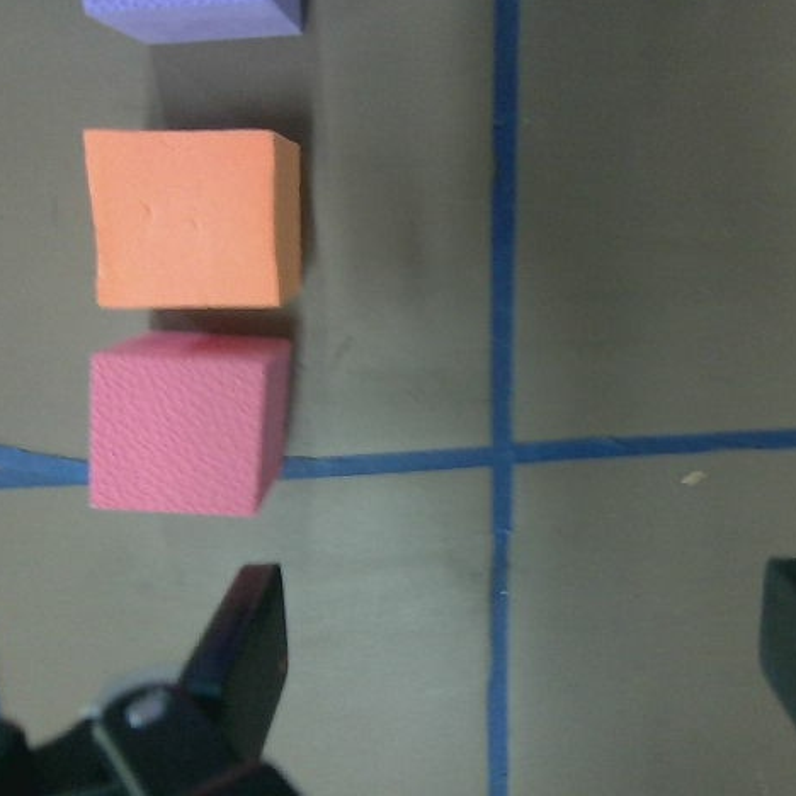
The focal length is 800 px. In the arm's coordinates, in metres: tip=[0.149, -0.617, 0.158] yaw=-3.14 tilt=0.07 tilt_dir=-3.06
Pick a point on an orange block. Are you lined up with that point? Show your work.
Orange block: pixel (198, 208)
Spot straight below the gripper: (472, 388)
Error right in the picture ≈ -0.092 m
Error up in the picture ≈ 0.076 m
Picture right, in the arm's axes = (cos(yaw), sin(yaw)) = (cos(-3.14), sin(-3.14)) = (-1.000, -0.002)
Picture up, in the arm's axes = (-sin(yaw), cos(yaw)) = (0.002, -1.000)
Move = error right × picture right + error up × picture up = -0.092 × (-1.000, -0.002) + 0.076 × (0.002, -1.000) = (0.092, -0.076) m
New position = tip + move = (0.149, -0.617) + (0.092, -0.076) = (0.241, -0.693) m
Distance to move = √(0.092² + (-0.076)²) = 0.119 m
Lined up (within 0.02 m)? 0.119 ≥ 0.02, so no
